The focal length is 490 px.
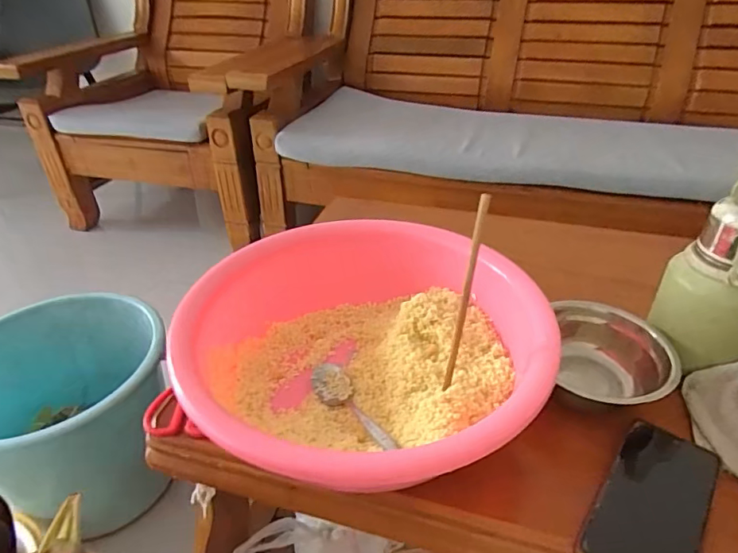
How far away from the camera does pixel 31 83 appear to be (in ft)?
5.205

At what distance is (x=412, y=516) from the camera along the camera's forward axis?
431 millimetres

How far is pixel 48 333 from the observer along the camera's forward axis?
2.959 ft

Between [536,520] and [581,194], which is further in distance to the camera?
[581,194]

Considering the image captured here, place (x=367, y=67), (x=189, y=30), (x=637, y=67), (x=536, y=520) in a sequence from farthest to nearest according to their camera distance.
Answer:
(x=189, y=30) → (x=367, y=67) → (x=637, y=67) → (x=536, y=520)

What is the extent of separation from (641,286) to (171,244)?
5.608 feet

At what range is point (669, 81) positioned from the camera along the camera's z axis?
4.709 ft

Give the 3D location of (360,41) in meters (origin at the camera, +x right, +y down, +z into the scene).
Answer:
(-0.027, -0.768, 1.611)

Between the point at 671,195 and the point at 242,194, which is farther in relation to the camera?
the point at 242,194

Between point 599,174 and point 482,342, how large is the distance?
788mm

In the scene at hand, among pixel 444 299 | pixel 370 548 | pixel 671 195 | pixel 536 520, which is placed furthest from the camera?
pixel 671 195

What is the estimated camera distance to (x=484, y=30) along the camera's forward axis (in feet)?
5.215

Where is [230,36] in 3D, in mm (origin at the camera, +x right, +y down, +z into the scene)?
(-514, -888, 1825)

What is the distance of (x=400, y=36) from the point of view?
164.9 cm

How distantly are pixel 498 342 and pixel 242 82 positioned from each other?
41.81 inches

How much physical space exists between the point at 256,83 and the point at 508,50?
82.7 cm

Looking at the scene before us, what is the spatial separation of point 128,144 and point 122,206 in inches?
26.71

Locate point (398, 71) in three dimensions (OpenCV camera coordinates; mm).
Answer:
(100, -690, 1661)

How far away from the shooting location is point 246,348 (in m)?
0.552

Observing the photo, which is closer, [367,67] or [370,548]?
[370,548]

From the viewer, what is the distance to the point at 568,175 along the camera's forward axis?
115.8 centimetres

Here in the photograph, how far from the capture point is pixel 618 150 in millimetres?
1108

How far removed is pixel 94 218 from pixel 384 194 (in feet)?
3.474
